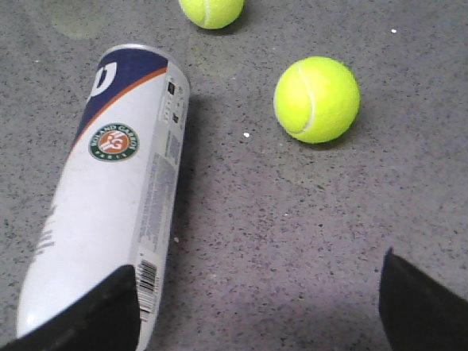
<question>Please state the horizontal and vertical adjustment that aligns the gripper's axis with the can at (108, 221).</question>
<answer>left: 0.083 m and down: 0.027 m</answer>
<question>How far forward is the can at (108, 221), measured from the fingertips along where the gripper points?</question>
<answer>about 0.098 m</answer>
